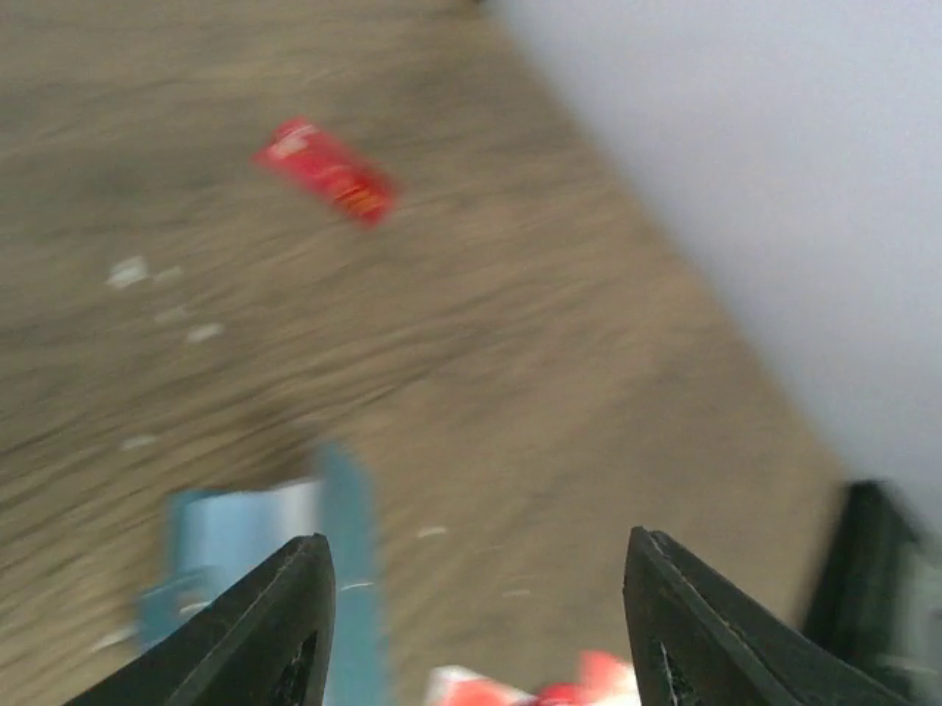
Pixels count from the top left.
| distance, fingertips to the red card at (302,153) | 35 cm |
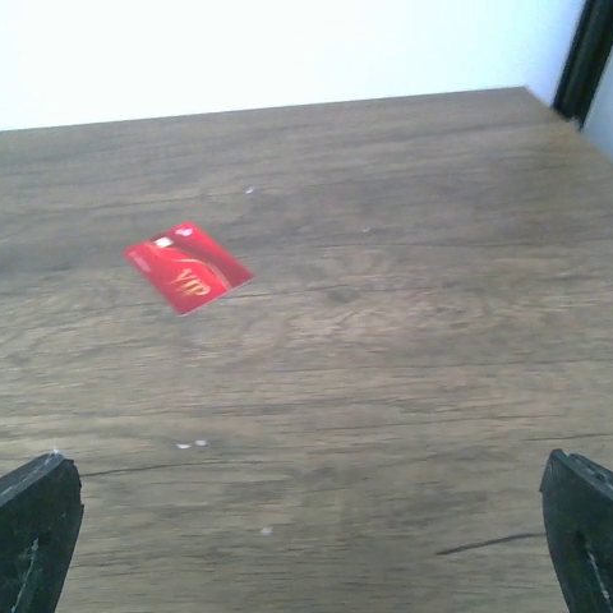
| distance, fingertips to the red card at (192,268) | 26 cm |
